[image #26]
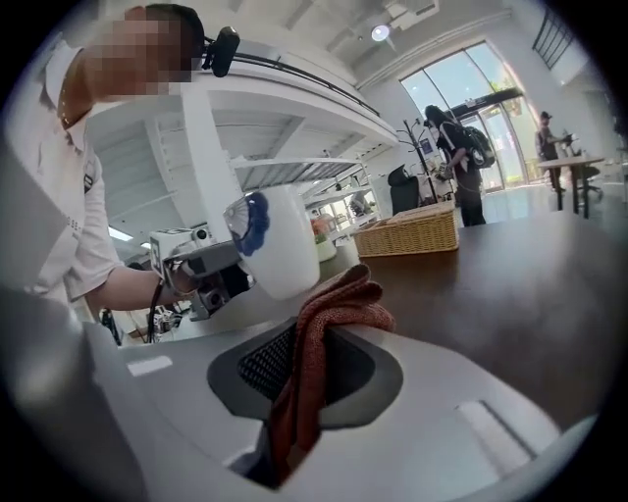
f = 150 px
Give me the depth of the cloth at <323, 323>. It's 0.086m away.
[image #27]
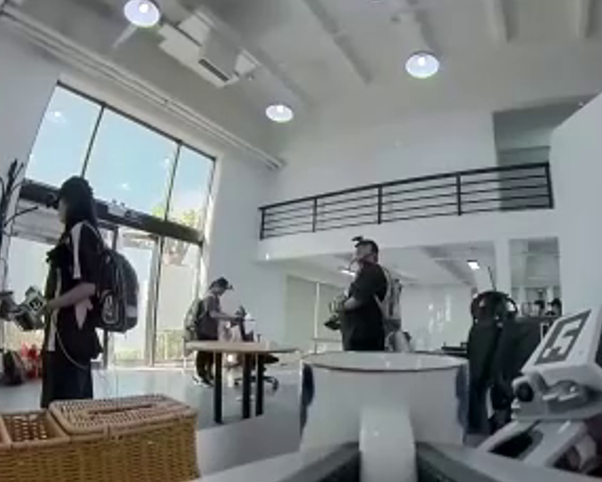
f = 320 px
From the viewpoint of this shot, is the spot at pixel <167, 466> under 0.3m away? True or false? False.
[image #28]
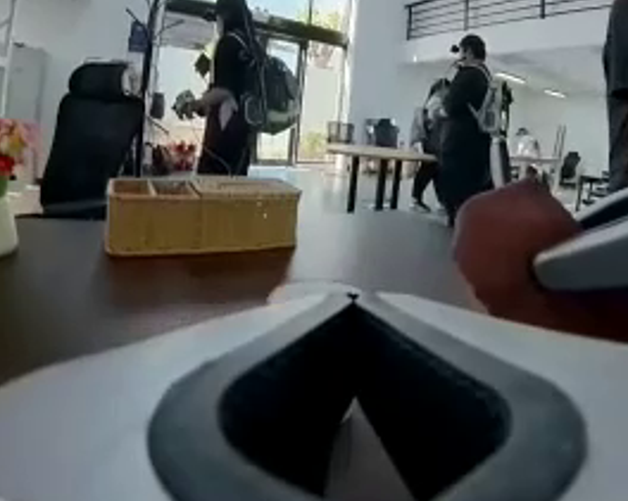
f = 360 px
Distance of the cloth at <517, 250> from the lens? It's roughly 0.206m from the lens.
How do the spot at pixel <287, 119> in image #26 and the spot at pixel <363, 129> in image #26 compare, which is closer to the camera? Going with the spot at pixel <287, 119> in image #26.
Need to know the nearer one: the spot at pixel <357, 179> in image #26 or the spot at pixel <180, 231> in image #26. That would be the spot at pixel <180, 231> in image #26.
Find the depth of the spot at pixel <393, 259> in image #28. That's 0.682m.
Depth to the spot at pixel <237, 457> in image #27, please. Around 0.439m.
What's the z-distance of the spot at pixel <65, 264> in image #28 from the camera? 0.488m or so.
